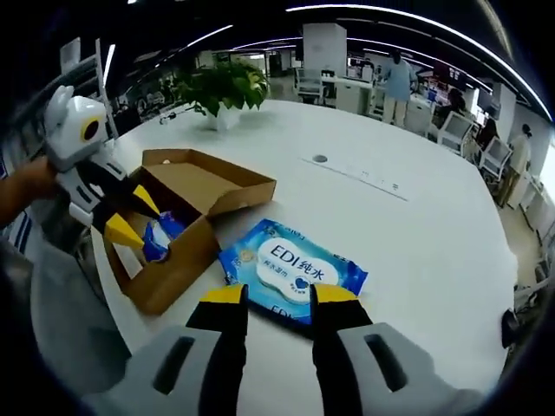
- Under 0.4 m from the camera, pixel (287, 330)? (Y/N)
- Y
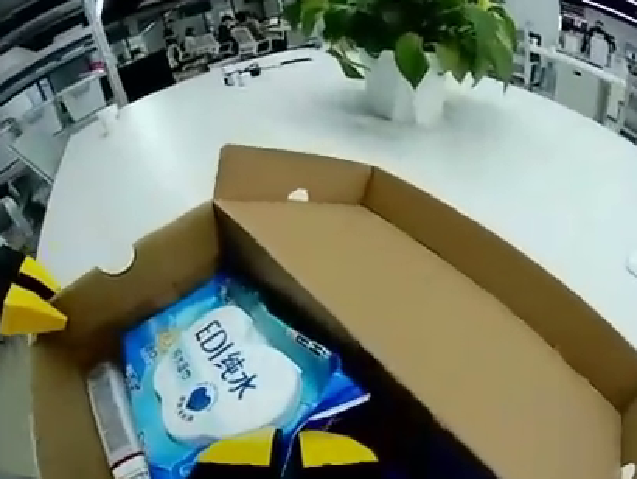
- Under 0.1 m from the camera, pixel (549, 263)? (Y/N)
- N
